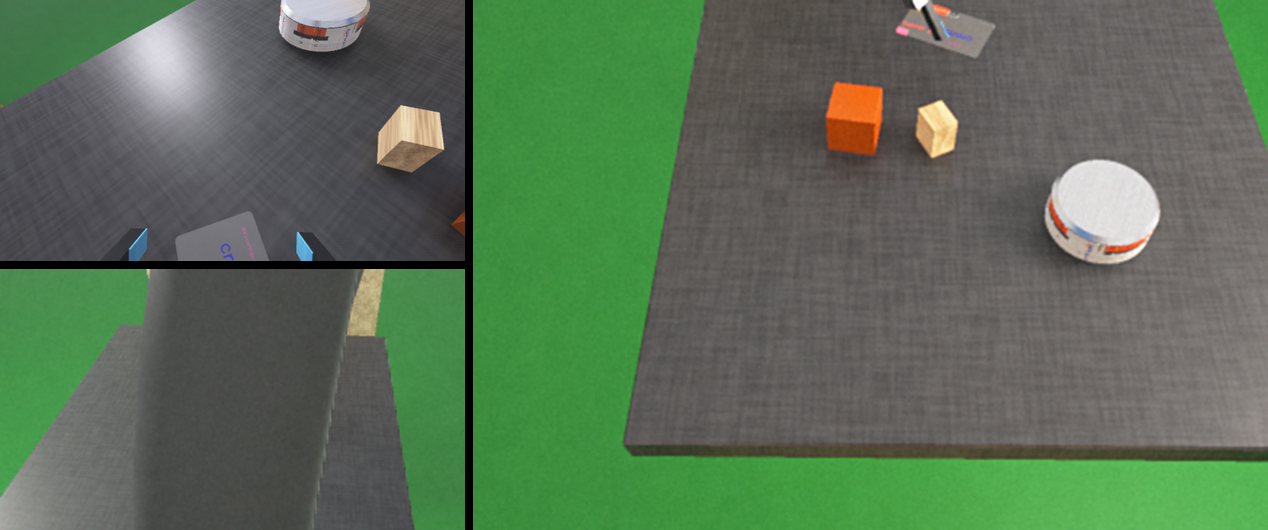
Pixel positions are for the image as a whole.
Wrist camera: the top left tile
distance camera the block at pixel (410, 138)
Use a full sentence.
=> Measured from the camera, the block at pixel (410, 138) is 14.0 centimeters away.
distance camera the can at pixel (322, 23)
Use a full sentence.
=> Measured from the camera, the can at pixel (322, 23) is 21.0 centimeters away.
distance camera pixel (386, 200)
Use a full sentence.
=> Measured from the camera, pixel (386, 200) is 15.4 centimeters away.
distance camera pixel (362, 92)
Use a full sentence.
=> Measured from the camera, pixel (362, 92) is 20.5 centimeters away.
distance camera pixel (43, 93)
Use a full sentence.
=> Measured from the camera, pixel (43, 93) is 24.4 centimeters away.
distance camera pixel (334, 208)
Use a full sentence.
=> Measured from the camera, pixel (334, 208) is 15.4 centimeters away.
